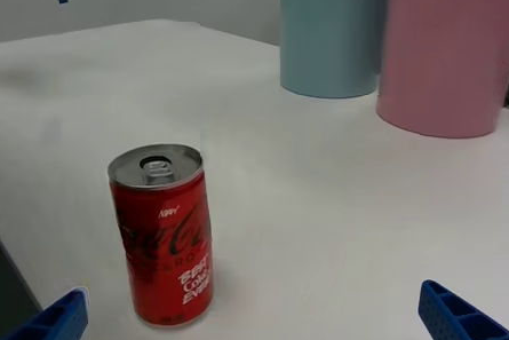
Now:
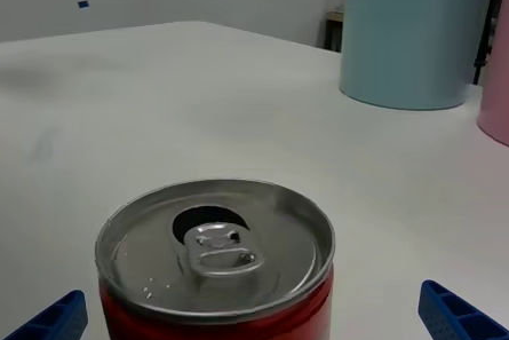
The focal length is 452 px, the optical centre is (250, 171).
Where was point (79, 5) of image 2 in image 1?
[60, 0]
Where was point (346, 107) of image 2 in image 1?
[281, 96]
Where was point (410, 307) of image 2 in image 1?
[288, 222]
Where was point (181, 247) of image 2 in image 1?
[142, 170]
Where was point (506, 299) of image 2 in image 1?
[348, 217]
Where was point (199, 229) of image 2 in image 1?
[150, 163]
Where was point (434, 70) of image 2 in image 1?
[345, 67]
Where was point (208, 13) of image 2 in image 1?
[182, 5]
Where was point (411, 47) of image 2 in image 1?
[327, 50]
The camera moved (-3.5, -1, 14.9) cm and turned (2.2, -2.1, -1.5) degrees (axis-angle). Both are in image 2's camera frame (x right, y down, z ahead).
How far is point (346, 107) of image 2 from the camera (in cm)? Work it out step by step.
Match in image 1: (281, 96)
Lens distortion: small
With the camera's turn undone = (281, 96) rotated by (-2.2, 2.1, 1.5) degrees = (299, 115)
Disparity in x = 299 − 346 = -47 px
Pixels from centre = 299 − 250 = 49 px
Depth = (focal length × move right − pixels from centre × move ahead) / disparity = (452 × (-3.5) − 49 × 14.9) / (-47) = (-1582 − 730.1) / (-47) = -2312.1 / (-47) = 49.2 cm
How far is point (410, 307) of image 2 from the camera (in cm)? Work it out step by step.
Match in image 1: (288, 222)
Lens distortion: small
With the camera's turn undone = (288, 222) rotated by (-2.2, 2.1, 1.5) degrees = (303, 241)
Disparity in x = 303 − 410 = -107 px
Pixels from centre = 303 − 250 = 53 px
Depth = (focal length × move right − pixels from centre × move ahead) / disparity = (452 × (-3.5) − 53 × 14.9) / (-107) = (-1582 − 789.7) / (-107) = -2371.7 / (-107) = 22.2 cm
